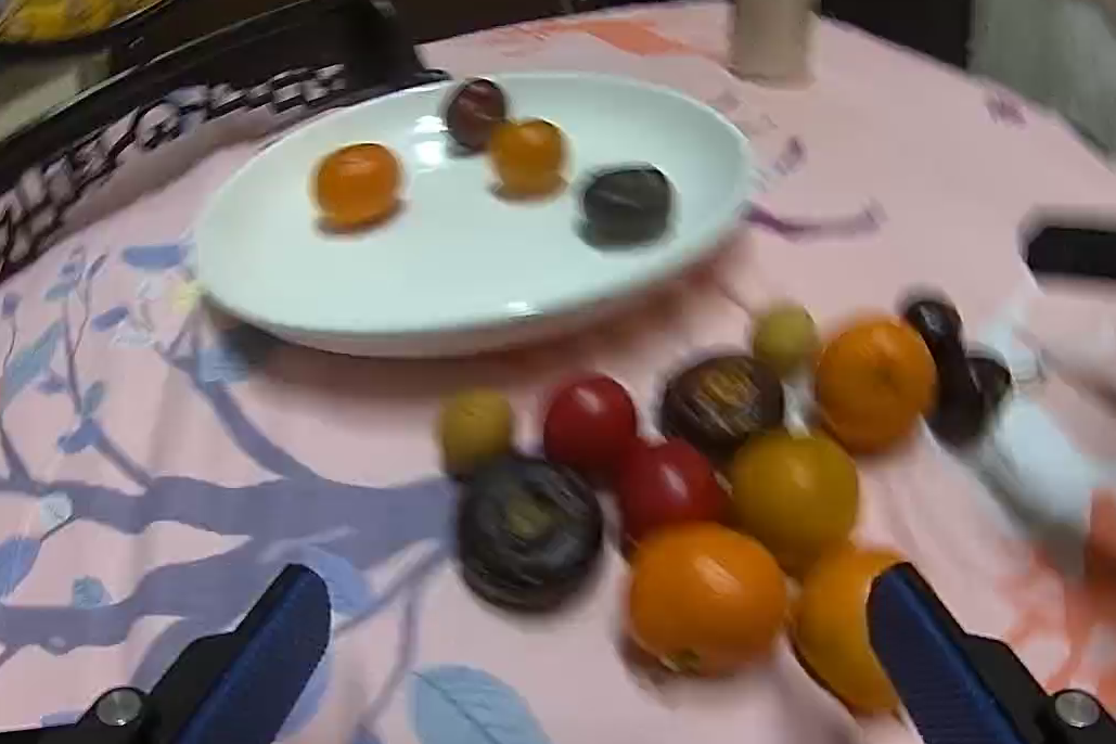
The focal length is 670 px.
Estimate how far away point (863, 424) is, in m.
0.188
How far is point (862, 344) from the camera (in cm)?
18.7
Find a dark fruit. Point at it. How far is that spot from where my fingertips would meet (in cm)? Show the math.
Where the fingertips would meet: pixel (594, 552), depth ≈ 13.1 cm
Dark fruit: pixel (526, 514), depth ≈ 16.6 cm
Ahead = object depth − fingertip depth = 16.6 − 13.1 = 3.5 cm
Right of the fingertips ≈ -1.7 cm
Down from the fingertips ≈ 0.0 cm
Distance = √(ahead² + right² + down²) = √(3.5² + (-1.7)² + 0.0²) = 3.9 cm
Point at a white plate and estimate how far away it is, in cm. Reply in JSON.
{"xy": [472, 269], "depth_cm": 27.1}
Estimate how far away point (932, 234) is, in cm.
29.5
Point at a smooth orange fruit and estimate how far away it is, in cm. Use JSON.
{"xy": [706, 588], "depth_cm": 13.8}
